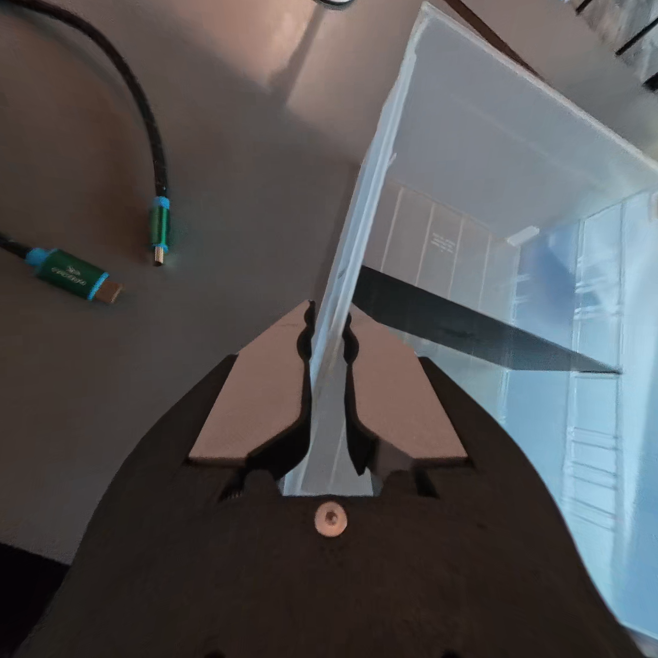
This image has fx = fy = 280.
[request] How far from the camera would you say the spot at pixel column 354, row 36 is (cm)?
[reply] 26.1 cm
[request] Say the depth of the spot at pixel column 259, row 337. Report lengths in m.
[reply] 0.105 m
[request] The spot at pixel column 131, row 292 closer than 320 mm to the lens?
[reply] yes
